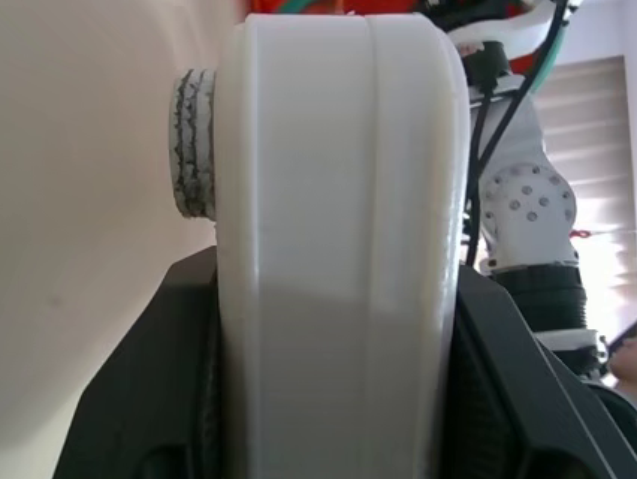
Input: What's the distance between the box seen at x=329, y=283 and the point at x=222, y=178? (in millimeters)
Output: 16 mm
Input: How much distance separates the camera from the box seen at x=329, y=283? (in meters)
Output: 0.064 m
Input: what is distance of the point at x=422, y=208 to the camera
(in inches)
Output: 2.5 in
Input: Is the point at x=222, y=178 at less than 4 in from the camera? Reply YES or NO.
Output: YES
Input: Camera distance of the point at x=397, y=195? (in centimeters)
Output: 6.4 cm
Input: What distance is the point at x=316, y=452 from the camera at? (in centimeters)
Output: 6.8 cm
